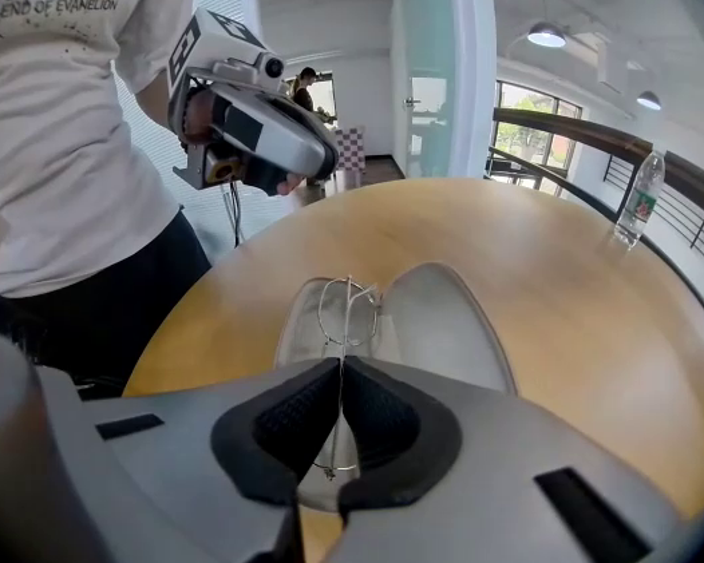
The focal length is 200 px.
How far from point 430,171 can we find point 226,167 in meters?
1.373

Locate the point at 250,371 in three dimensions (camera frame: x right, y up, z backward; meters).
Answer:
(-0.088, -0.081, -0.163)

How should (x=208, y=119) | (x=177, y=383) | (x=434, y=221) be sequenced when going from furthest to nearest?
(x=434, y=221)
(x=177, y=383)
(x=208, y=119)

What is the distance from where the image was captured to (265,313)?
210 mm

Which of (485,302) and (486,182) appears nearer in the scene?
(485,302)

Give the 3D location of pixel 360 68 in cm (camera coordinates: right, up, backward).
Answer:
(17.1, 340.2, -224.3)

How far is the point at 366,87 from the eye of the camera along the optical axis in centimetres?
246.6

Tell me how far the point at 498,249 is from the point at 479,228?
0.059m

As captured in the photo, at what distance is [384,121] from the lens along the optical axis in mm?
2840

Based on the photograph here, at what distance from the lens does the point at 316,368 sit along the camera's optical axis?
0.331 ft

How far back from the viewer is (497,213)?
1.063 feet

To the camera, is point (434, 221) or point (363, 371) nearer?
point (363, 371)

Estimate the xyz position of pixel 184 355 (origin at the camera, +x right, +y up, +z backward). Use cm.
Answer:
(-17.4, -8.2, -17.2)

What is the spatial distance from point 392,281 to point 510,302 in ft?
0.430

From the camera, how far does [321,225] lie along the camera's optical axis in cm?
34.2

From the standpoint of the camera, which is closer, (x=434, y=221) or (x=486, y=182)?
(x=434, y=221)

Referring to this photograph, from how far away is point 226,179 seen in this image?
0.177 metres

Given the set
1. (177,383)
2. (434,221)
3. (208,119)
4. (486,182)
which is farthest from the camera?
(486,182)

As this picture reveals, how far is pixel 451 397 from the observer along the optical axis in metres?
0.063

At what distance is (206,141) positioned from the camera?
132 mm

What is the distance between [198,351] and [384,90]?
4012 mm

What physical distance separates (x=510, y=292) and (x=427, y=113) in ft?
4.595

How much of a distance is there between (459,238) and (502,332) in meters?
0.158
